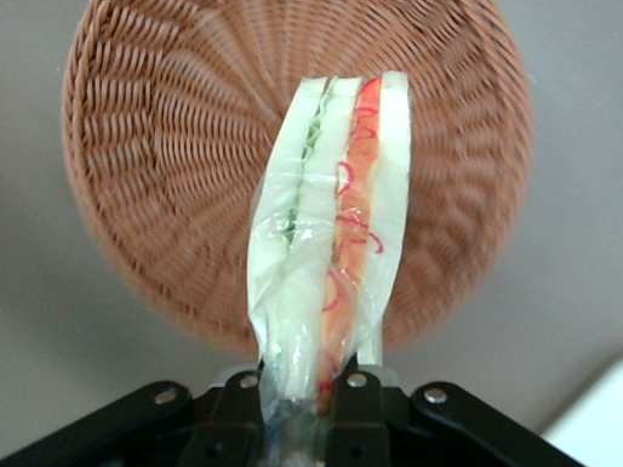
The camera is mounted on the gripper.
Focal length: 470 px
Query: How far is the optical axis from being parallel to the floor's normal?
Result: Approximately 19°.
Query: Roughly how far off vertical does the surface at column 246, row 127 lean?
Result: Approximately 89°.
